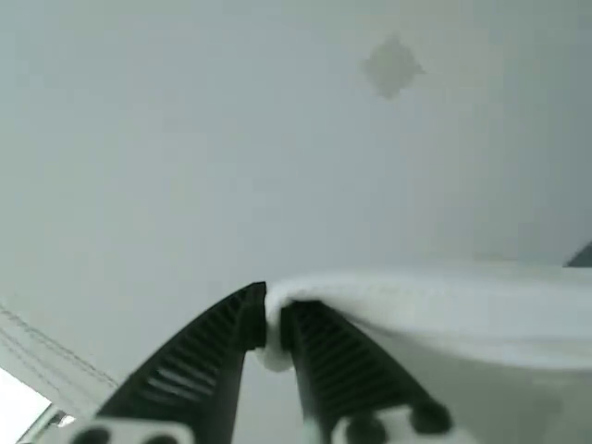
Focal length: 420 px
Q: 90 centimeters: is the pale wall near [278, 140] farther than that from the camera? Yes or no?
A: No
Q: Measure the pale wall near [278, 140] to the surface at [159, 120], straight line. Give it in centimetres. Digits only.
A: 14.8
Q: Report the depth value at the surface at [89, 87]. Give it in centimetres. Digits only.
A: 50.5
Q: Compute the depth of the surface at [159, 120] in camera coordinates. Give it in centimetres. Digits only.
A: 51.4
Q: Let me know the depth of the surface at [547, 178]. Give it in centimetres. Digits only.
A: 53.7
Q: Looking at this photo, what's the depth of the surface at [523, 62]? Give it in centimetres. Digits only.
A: 50.9
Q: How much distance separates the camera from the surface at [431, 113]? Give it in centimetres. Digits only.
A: 52.4
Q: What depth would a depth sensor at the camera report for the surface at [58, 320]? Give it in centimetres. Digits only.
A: 55.2
